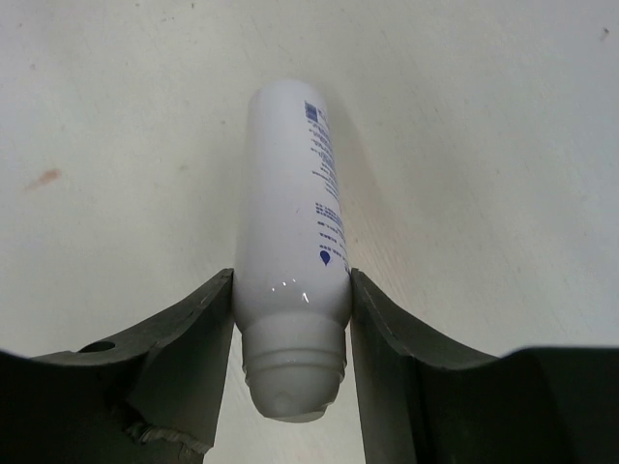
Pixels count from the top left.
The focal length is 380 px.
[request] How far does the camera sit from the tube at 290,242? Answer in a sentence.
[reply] From where the picture was taken, the tube at 290,242 is about 12.8cm away.
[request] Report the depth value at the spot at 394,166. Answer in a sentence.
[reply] The spot at 394,166 is at a depth of 27.9cm.
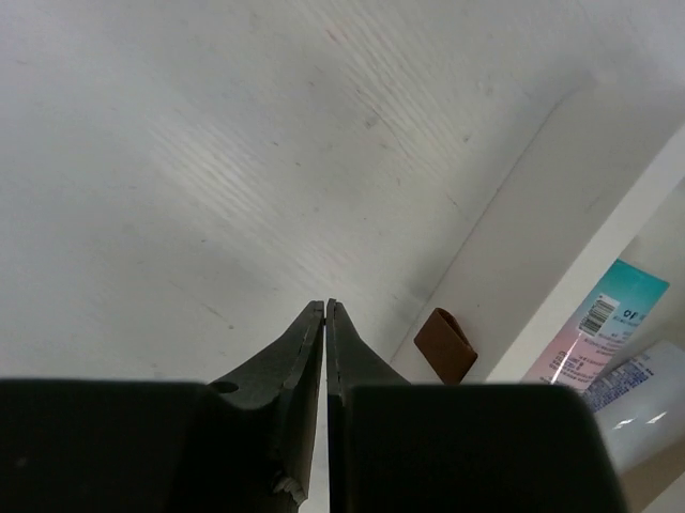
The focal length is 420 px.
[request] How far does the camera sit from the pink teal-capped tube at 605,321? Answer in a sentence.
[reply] From where the picture was taken, the pink teal-capped tube at 605,321 is about 18.8cm away.
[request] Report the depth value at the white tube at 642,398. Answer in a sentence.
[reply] The white tube at 642,398 is at a depth of 21.8cm.
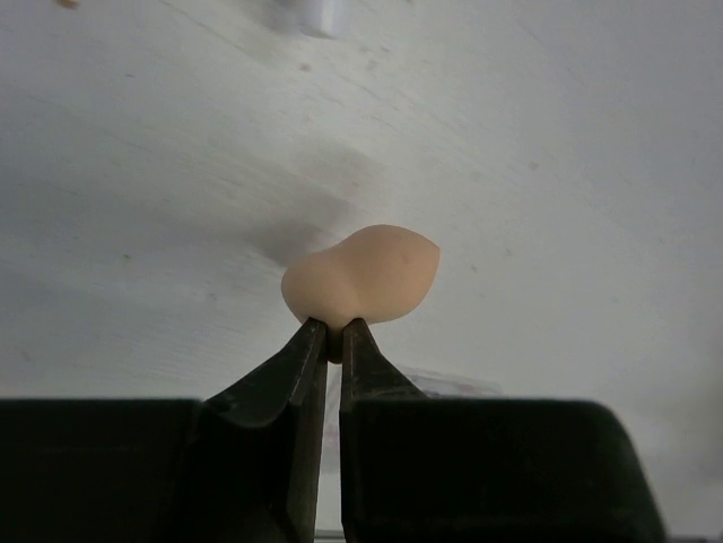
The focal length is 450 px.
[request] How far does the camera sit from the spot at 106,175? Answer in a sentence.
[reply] From where the picture was taken, the spot at 106,175 is about 14.6cm away.
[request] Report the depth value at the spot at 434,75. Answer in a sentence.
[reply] The spot at 434,75 is at a depth of 17.1cm.
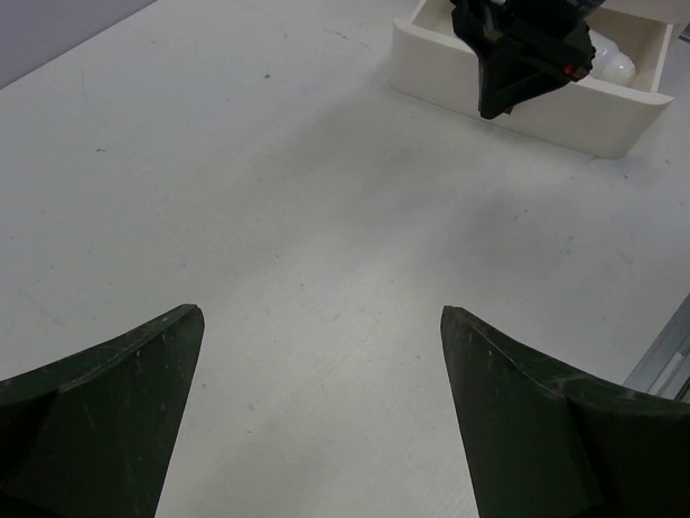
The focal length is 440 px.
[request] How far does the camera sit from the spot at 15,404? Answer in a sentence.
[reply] From where the picture was taken, the spot at 15,404 is about 6.6cm away.
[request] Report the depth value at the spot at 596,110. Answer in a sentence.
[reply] The spot at 596,110 is at a depth of 41.9cm.
